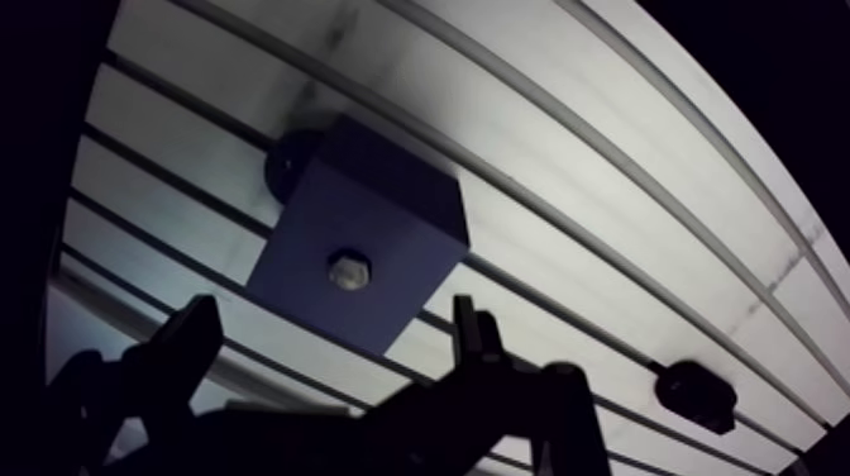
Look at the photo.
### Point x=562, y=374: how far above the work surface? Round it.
It's 16 centimeters up.

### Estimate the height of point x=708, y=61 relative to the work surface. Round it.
Its height is 0 centimeters.

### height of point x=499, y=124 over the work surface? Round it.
It's 0 centimeters up.

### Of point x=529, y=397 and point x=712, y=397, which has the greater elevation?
Point x=529, y=397 is higher.

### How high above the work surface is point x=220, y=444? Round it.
Its height is 19 centimeters.

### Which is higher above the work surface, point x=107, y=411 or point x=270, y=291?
It's point x=107, y=411.

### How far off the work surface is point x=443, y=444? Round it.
Its height is 18 centimeters.

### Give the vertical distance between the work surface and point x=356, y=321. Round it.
It's 7 centimeters up.

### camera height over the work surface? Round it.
The camera is at 24 centimeters.

